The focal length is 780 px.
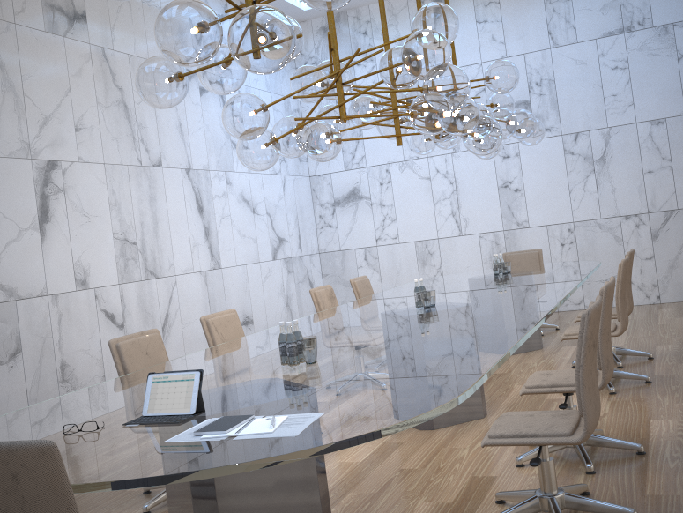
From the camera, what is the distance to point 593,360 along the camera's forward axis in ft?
11.4

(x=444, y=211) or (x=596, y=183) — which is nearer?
(x=596, y=183)

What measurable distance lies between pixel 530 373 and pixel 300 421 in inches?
194

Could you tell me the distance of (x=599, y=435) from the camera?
4.53 m

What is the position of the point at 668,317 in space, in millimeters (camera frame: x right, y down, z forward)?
(3907, 730, 9363)

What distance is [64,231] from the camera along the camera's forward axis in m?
7.40

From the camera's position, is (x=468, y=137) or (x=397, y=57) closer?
(x=397, y=57)

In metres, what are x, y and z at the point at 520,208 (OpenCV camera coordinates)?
(2.61, -0.70, 11.36)

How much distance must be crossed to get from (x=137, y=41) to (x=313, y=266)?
4827 mm

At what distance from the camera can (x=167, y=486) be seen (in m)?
3.32

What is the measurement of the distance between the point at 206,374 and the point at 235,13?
5.73ft

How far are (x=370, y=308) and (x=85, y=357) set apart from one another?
2983 mm

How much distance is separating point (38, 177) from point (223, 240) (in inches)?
124

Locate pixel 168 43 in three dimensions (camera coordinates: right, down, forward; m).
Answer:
(-0.70, -0.86, 3.14)

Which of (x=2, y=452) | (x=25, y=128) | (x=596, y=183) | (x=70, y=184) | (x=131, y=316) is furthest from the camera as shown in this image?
(x=596, y=183)

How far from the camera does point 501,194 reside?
11454 mm

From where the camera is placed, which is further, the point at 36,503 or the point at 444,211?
the point at 444,211

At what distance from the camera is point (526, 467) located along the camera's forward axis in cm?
447

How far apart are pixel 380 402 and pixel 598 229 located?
8.99 meters

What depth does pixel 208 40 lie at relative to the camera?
10.4ft

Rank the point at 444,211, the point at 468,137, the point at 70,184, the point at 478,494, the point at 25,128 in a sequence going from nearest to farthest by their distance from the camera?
the point at 478,494 < the point at 468,137 < the point at 25,128 < the point at 70,184 < the point at 444,211

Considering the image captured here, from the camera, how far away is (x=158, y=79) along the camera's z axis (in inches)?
158

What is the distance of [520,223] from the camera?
37.3 feet
